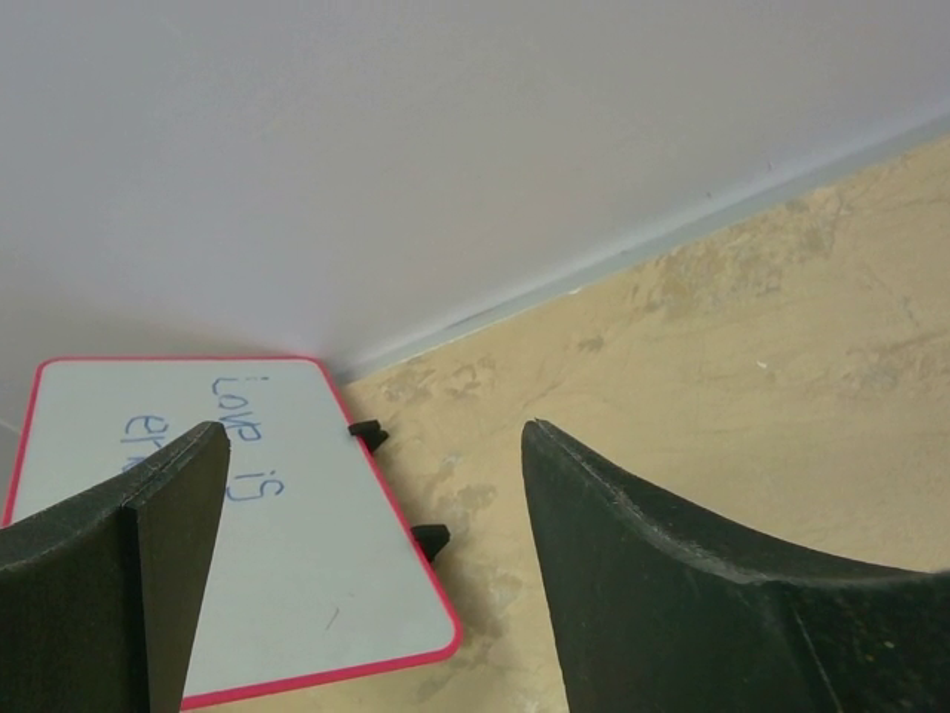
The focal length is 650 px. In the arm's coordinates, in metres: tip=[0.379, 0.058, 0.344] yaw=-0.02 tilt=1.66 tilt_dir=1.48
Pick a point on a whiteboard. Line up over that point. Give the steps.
Whiteboard: at (327, 608)
Going straight down, the gripper lands: below the picture
Error right in the picture ~ -0.216 m
Error up in the picture ~ 0.100 m
Picture right, in the arm's axes = (cos(yaw), sin(yaw)) = (cos(-0.02), sin(-0.02)) = (1.000, -0.020)
Picture up, in the arm's axes = (-sin(yaw), cos(yaw)) = (0.020, 1.000)
Move = error right * picture right + error up * picture up = -0.216 * (1.000, -0.020) + 0.100 * (0.020, 1.000) = (-0.214, 0.104) m
Goal = tip + move = (0.379, 0.058) + (-0.214, 0.104) = (0.165, 0.162) m
Length of the move = sqrt((-0.214)**2 + 0.104**2) = 0.238 m
Lined up to begin with (within 0.02 m)? 0.238 >= 0.02, so no
